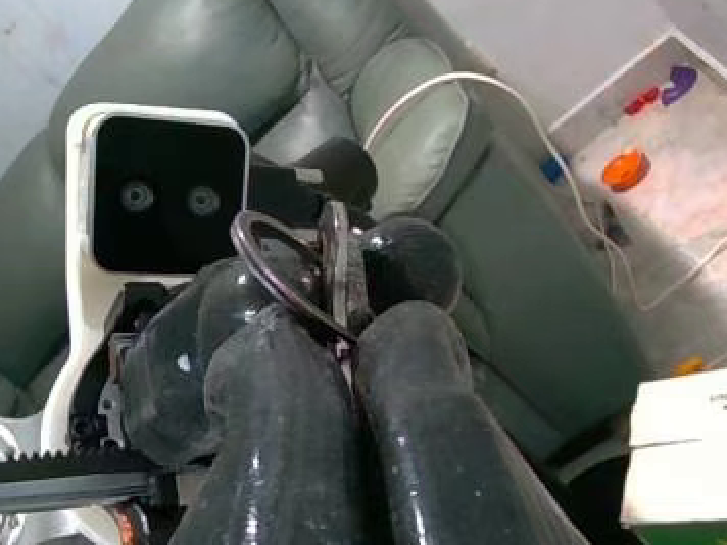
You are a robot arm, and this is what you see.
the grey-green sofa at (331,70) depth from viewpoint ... 1183 millimetres
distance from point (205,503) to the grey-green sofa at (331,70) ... 1159 millimetres
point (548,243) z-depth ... 949 millimetres
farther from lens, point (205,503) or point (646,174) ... Point (646,174)
